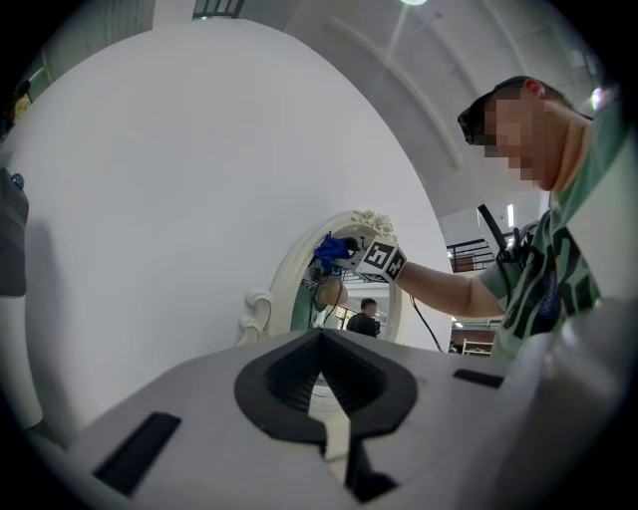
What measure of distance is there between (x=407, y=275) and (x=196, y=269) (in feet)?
1.583

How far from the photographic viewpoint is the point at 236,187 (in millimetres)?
339

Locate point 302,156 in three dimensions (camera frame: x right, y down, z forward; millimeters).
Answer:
(-59, -342, 468)

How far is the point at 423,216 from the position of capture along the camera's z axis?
1056mm

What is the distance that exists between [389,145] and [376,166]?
48.5cm

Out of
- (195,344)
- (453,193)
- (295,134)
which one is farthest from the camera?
(453,193)

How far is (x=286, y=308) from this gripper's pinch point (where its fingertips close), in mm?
233

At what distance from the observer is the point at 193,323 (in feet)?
0.812

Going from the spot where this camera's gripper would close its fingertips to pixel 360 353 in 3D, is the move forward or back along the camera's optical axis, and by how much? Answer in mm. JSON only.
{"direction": "back", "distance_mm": 38}

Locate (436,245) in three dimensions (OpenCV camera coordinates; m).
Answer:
(1.044, -0.085, 1.154)

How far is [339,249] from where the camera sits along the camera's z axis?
386 millimetres

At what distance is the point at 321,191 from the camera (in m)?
0.488

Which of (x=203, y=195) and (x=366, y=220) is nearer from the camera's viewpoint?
(x=203, y=195)

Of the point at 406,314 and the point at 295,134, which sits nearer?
the point at 295,134

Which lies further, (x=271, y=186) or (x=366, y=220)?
(x=366, y=220)

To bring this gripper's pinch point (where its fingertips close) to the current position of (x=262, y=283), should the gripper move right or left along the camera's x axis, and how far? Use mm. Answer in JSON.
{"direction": "left", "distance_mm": 144}

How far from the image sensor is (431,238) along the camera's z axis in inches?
42.66

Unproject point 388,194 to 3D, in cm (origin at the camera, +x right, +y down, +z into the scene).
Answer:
(37.8, -33.3, 75.6)

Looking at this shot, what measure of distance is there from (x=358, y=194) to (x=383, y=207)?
18.2 cm

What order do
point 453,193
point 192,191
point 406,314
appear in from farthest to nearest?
point 453,193
point 406,314
point 192,191

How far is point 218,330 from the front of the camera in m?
0.272

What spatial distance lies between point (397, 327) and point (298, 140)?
0.812m

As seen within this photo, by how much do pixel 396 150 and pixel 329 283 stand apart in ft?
4.243

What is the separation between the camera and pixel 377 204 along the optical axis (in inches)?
26.23

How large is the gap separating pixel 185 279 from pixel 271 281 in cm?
19.4

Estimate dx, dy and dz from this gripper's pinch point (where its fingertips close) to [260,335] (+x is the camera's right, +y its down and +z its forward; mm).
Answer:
(-132, 116, 174)

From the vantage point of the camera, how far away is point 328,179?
1.692 ft
